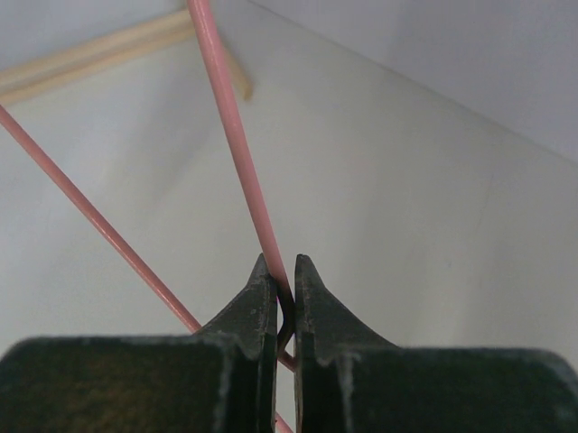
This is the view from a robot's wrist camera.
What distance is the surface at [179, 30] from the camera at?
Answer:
Somewhere near 22.0 inches.
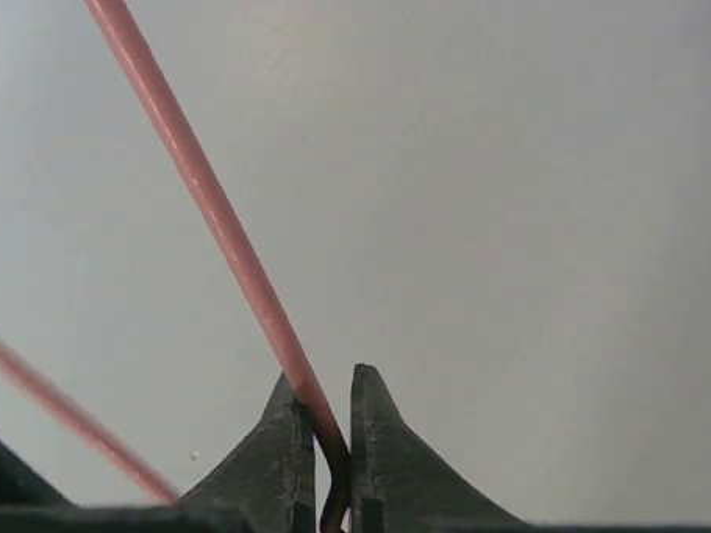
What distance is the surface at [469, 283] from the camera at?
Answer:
Somewhere near 14.9 inches.
